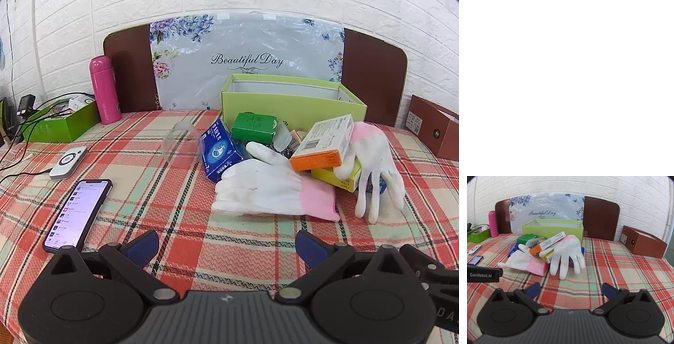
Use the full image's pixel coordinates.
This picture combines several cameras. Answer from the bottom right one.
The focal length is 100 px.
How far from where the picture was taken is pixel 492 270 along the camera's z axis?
0.107m

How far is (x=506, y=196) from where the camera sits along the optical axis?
0.450m

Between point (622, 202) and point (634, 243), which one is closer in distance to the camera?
point (634, 243)

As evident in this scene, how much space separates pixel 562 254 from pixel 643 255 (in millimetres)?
443

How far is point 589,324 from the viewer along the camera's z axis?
0.144 ft

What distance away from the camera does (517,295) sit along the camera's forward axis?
71 mm

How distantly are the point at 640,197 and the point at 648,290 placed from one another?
0.568 meters

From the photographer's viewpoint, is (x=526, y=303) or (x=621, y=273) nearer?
(x=526, y=303)

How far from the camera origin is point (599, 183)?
0.403 meters

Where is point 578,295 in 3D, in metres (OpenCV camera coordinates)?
(0.019, 0.086, 0.221)

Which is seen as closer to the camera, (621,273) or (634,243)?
(621,273)

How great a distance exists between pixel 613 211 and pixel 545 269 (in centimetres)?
48.1

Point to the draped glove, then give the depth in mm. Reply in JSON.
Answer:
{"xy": [569, 255], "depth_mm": 269}

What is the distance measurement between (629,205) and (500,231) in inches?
36.18

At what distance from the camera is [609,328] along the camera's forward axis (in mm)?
39

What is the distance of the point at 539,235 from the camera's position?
16.08 inches

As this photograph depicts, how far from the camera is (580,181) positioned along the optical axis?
410mm

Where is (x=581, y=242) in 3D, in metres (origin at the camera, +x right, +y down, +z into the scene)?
(0.047, -0.076, 0.413)
